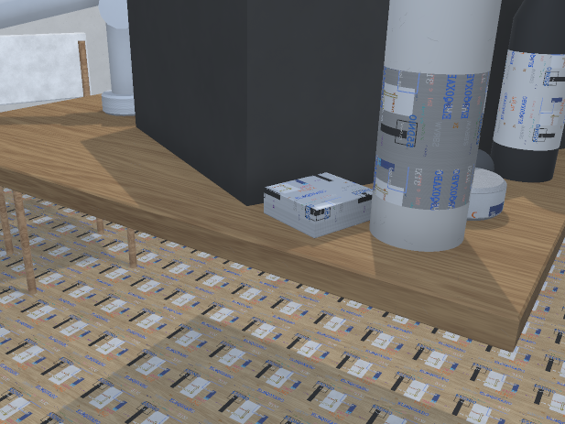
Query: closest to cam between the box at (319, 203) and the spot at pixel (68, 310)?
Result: the box at (319, 203)
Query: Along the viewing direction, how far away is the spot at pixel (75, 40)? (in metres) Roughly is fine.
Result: about 2.19 metres
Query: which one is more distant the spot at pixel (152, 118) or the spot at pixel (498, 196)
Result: the spot at pixel (152, 118)
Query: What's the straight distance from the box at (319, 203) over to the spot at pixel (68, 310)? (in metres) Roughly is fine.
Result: about 1.60 metres
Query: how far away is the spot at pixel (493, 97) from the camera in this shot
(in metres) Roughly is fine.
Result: about 0.74 metres
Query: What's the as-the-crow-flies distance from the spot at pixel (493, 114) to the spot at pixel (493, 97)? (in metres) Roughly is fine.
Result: about 0.02 metres
